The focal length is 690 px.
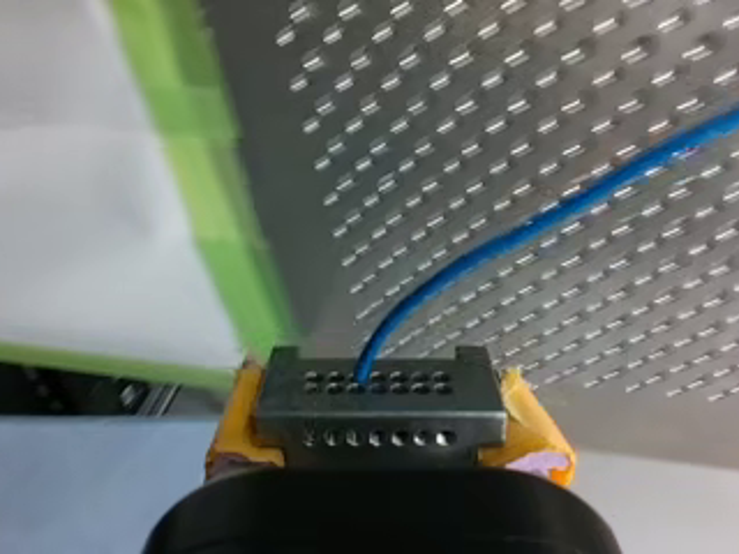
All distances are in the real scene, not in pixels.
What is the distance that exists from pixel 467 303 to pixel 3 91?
0.26 meters

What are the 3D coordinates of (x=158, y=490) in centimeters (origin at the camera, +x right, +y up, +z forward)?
(-16.3, -16.4, 53.1)

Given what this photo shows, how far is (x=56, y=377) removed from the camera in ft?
2.97

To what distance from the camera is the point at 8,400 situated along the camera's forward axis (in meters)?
0.87

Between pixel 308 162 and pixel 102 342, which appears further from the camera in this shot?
pixel 102 342

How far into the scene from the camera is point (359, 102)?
29.0cm

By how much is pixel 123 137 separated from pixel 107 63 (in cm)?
4.0

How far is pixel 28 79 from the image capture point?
0.34 m

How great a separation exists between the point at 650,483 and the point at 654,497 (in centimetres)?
1.9

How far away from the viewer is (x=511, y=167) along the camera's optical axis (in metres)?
0.29

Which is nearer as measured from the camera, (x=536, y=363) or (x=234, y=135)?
(x=234, y=135)

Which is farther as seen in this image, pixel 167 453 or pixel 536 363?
pixel 167 453

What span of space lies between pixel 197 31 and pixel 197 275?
154 millimetres

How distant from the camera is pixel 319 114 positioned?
0.30 metres

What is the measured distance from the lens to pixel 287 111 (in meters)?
0.30

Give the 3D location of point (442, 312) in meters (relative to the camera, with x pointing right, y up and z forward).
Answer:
(0.039, -0.019, 0.367)

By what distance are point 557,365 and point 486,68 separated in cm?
17.4

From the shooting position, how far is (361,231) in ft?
1.12

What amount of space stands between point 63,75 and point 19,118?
5.2cm

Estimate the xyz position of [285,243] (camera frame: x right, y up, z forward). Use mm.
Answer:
(-44, 17, 362)

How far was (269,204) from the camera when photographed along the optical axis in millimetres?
346

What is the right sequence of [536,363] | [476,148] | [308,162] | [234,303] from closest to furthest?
1. [476,148]
2. [308,162]
3. [536,363]
4. [234,303]

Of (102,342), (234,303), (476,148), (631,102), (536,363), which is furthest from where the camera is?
(102,342)
